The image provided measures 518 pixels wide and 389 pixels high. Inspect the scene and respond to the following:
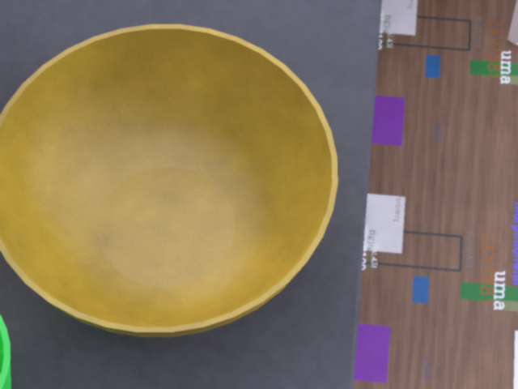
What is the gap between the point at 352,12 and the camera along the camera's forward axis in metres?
0.97

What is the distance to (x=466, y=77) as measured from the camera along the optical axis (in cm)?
192.0

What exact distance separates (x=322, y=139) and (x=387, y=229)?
0.97m

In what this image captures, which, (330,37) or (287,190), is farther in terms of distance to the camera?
(330,37)

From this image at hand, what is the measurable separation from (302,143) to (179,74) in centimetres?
8.5

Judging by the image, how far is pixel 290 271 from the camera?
0.81 m

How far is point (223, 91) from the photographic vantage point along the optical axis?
902 mm

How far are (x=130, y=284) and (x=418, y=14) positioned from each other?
115.4 cm

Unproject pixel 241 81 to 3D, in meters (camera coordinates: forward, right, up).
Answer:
(0.894, -0.010, 0.063)

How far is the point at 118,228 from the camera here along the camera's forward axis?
0.89 m

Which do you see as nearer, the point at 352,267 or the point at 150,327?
the point at 150,327

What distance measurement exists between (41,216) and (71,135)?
52 mm

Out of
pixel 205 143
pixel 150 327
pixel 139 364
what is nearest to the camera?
pixel 150 327

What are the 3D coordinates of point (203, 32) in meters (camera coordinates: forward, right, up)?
(0.882, -0.031, 0.089)

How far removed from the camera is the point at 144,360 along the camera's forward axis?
2.817 ft

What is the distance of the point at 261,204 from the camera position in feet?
2.93

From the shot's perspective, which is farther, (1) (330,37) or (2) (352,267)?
(1) (330,37)

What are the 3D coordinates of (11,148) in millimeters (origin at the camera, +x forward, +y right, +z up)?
(865, -134, 25)

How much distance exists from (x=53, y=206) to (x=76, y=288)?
55 millimetres

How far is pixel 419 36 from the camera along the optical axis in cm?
194.9

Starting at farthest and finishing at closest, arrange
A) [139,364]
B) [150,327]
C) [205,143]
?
[205,143], [139,364], [150,327]

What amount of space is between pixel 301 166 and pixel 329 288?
0.226ft

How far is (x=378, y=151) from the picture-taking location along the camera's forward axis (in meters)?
1.87
